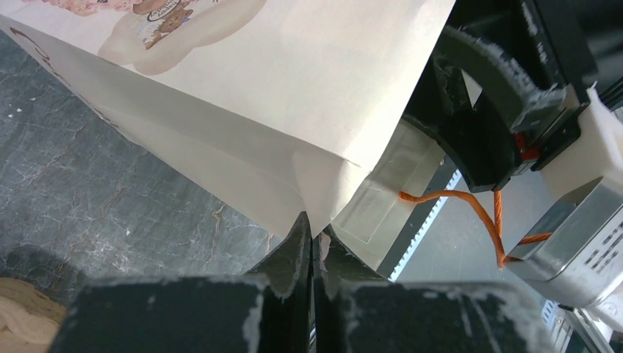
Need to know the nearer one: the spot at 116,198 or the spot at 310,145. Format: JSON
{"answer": "spot at 310,145"}

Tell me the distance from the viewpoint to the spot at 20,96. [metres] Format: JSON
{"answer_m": 0.262}

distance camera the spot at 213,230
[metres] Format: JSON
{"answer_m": 0.331}

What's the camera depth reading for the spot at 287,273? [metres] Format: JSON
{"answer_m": 0.077}

